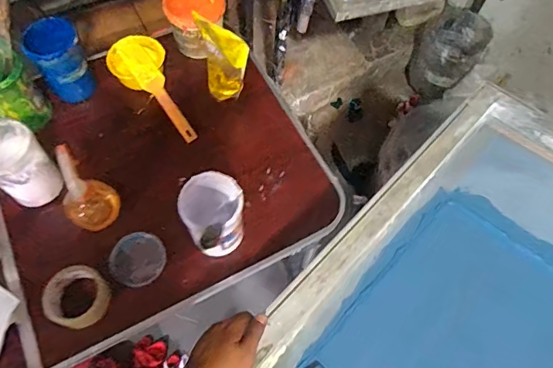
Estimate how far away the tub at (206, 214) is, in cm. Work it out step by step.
Opposite edges: (211, 170), (211, 257)
True size ≈ 14.9 cm
Size in the image = 257 − 170 = 87 px
Focal length ≈ 440 px
Depth = focal length × true size / size in the image = 440 × 14.9 / 87 = 75.4 cm
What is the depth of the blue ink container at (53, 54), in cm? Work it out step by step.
Opposite edges: (43, 18), (76, 103)
True size ≈ 18.6 cm
Size in the image = √((76 − 43)² + (103 − 18)²) = 91 px
Depth = focal length × true size / size in the image = 440 × 18.6 / 91 = 89.9 cm
